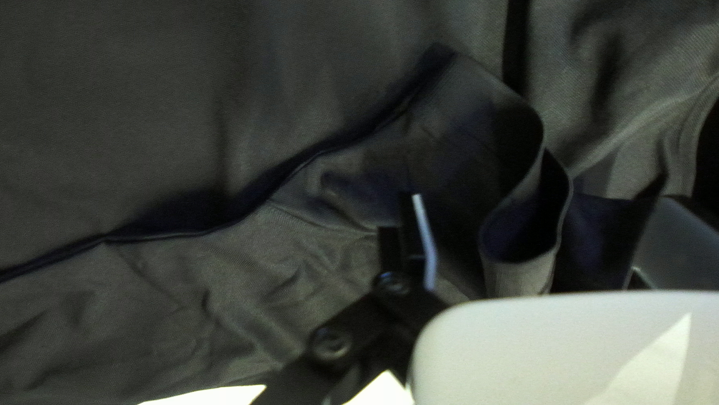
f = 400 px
the surface at (666, 43) depth value: 6.6 in
estimated depth of the surface at (229, 301): 9.5 in
range to the surface at (257, 309): 9.6 in
nearer item, the surface at (489, 325) vs the surface at (134, 162): the surface at (489, 325)
the surface at (309, 306) distance from viewpoint: 9.7 in
